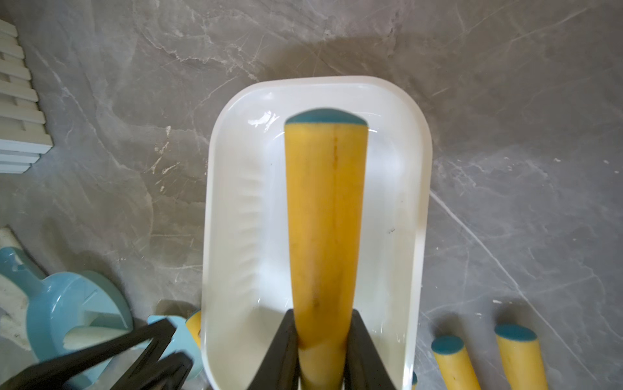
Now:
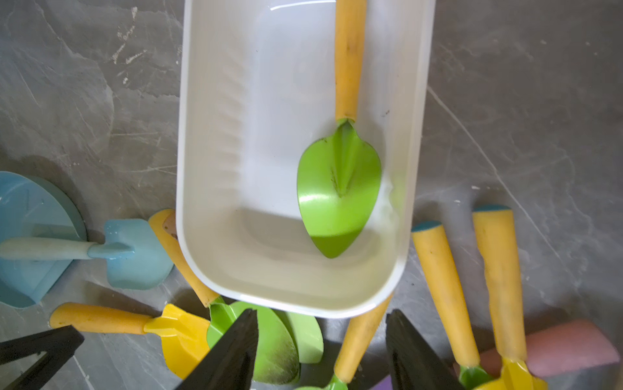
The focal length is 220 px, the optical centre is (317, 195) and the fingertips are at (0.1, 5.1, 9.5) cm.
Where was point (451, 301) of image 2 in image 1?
out of view
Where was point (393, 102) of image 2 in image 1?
[398, 223]
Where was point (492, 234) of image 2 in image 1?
[518, 365]
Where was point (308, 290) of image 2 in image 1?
out of view
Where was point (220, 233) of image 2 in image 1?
[237, 338]
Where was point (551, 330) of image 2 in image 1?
out of view
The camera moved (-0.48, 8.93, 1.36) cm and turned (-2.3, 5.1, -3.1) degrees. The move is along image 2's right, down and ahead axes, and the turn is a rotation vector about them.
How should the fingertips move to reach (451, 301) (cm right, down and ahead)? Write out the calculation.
Same point in image 1: out of view, so can't triangulate
Depth ≈ 17.1 cm
Right of the camera ≈ 10.4 cm
Down from the camera ≈ 7.7 cm
From the fingertips = (right, down, depth) − fingertips = (10.4, 7.7, 17.1) − (0.1, 5.1, 9.5) = (10.3, 2.6, 7.6) cm
If I closed now, would that point be between the fingertips? no
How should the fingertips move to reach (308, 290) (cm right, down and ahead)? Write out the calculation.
Same point in image 1: out of view, so can't triangulate
Depth ≈ 16.7 cm
Right of the camera ≈ -0.7 cm
Down from the camera ≈ 6.7 cm
From the fingertips = (right, down, depth) − fingertips = (-0.7, 6.7, 16.7) − (0.1, 5.1, 9.5) = (-0.8, 1.6, 7.2) cm
If I closed now, would that point be between the fingertips? no
